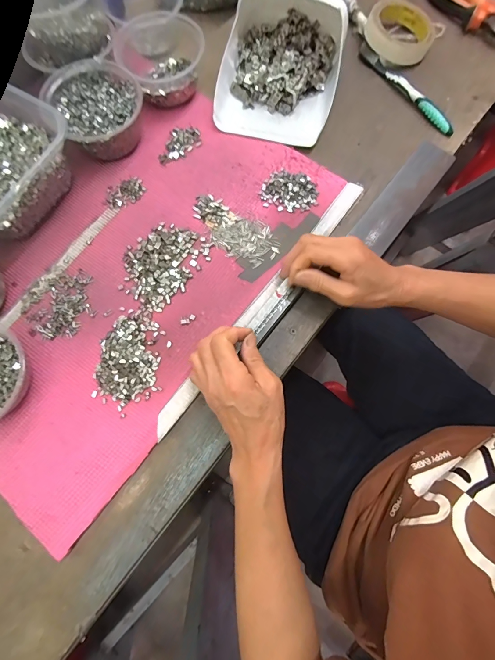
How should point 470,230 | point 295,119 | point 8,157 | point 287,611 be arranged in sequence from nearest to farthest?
point 287,611
point 8,157
point 295,119
point 470,230

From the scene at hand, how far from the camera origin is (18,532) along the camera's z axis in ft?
1.09

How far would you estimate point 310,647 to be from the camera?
27.0cm

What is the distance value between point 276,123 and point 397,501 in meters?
0.49

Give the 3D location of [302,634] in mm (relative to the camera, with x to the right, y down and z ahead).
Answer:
(45, 248, 270)

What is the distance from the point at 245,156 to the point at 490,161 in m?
1.14

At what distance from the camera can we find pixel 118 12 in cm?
52.9

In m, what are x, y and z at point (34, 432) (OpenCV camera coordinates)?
(-0.225, 0.109, 0.351)

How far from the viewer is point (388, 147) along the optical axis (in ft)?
1.46

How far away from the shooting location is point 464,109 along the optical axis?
0.46 metres

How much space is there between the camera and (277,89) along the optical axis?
1.460 ft

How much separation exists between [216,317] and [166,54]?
426 millimetres

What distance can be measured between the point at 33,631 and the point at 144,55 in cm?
72.3

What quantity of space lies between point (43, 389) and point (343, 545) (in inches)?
15.66

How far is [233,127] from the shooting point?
0.45 m

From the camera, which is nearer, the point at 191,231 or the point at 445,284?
the point at 445,284

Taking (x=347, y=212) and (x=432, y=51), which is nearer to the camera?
(x=347, y=212)

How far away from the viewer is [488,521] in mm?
243

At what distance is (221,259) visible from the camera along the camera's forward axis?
40.1cm

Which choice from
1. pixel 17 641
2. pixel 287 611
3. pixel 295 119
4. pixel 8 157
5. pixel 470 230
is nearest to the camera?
pixel 287 611

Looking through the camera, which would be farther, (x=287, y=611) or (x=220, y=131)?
(x=220, y=131)

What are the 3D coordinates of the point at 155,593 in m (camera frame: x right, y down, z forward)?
(-0.216, 0.617, 0.777)

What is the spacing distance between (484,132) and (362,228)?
1.32 meters
